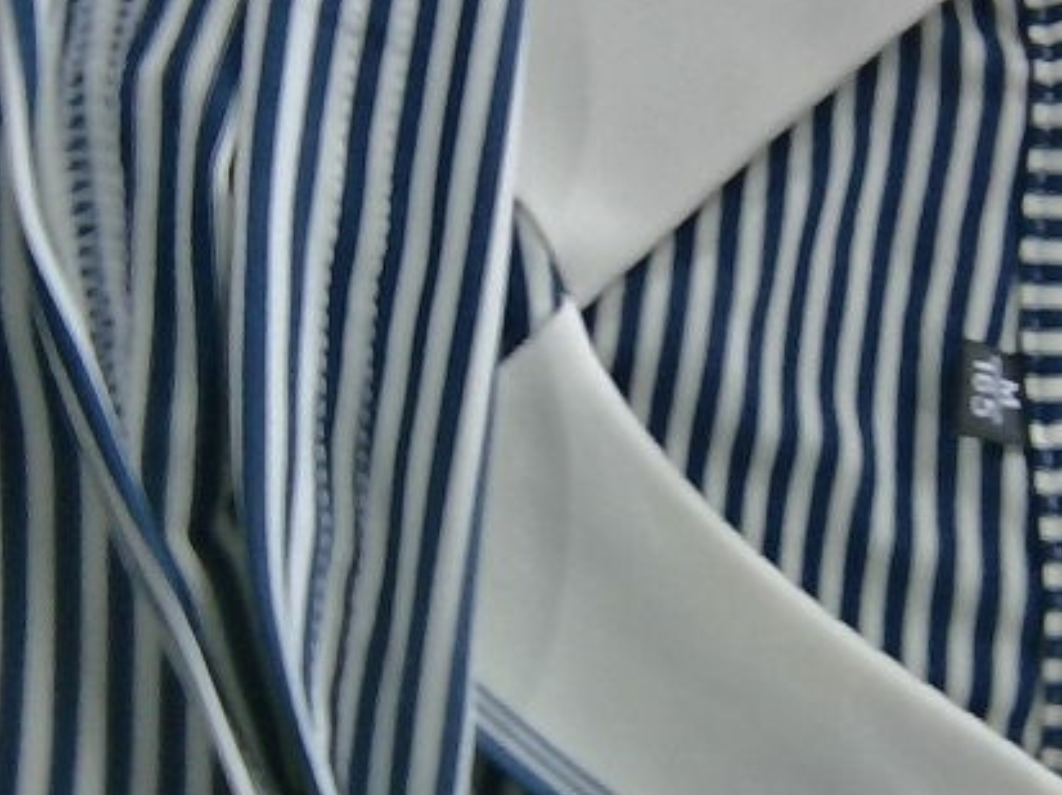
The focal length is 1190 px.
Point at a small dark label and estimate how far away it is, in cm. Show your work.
Location: (988, 400)
Edges: (991, 348), (991, 438)
Apparent size = 438 - 348 = 90 px
Physical size: about 1.3 cm
Distance from the camera = focal length * physical size / apparent size = 1190 * 1.3 / 90 = 17.2 cm
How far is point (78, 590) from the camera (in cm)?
14.7
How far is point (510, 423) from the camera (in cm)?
15.8
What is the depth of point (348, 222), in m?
0.153
